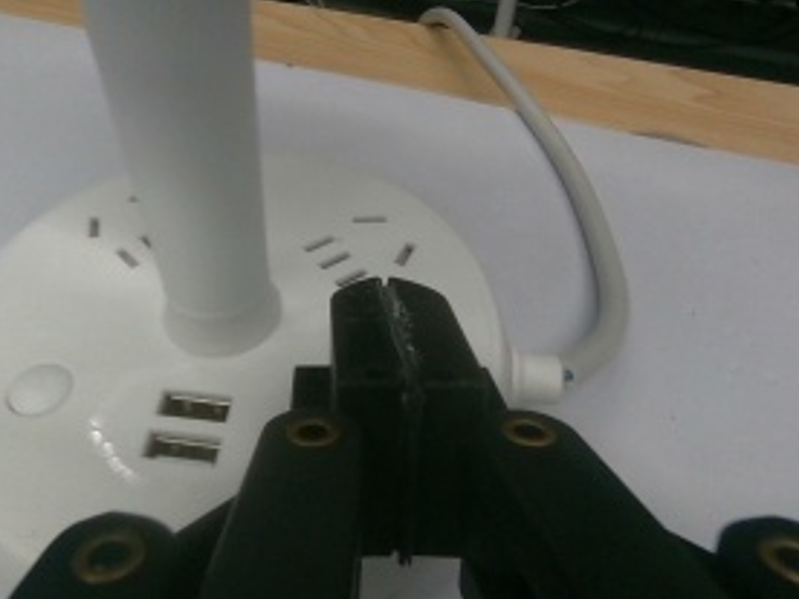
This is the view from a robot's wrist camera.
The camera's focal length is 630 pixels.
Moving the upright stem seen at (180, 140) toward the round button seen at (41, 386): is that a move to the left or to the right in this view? left
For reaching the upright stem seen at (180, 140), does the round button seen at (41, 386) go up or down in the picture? up
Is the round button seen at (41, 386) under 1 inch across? yes
